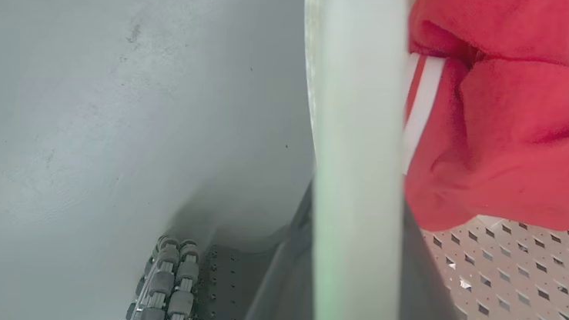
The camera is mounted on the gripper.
**Question:** What's the depth of the spot at pixel (138, 1) in this frame?
**Answer:** 40.3 cm.

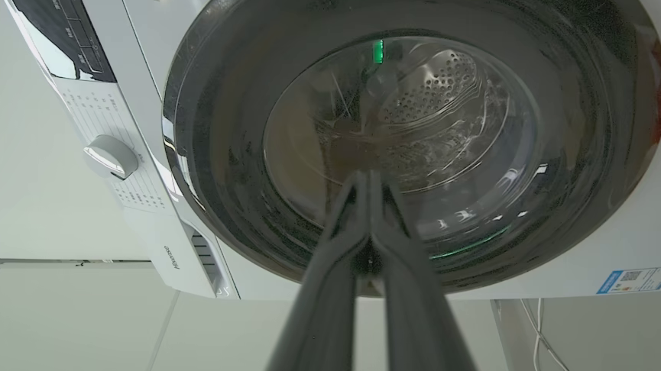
**Question:** What's the depth of the spot at pixel (287, 24) in this frame?
**Answer:** 28.9 cm.

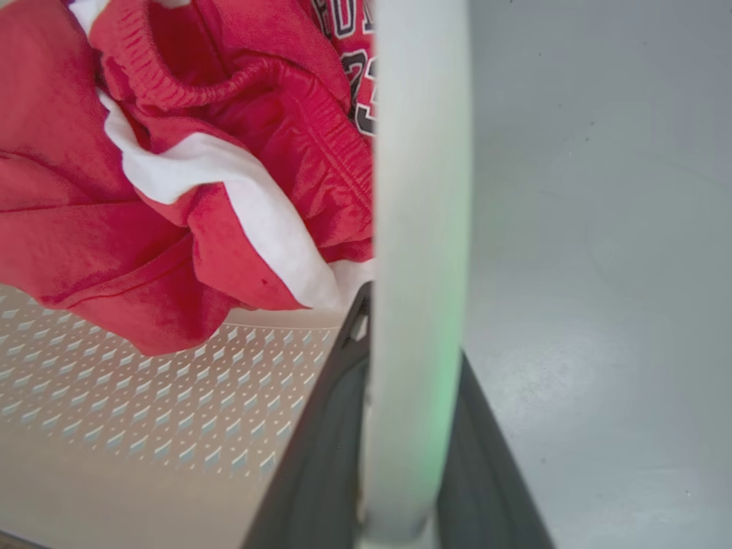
**Question:** What's the depth of the spot at pixel (88, 276) in this frame?
**Answer:** 18.4 cm.

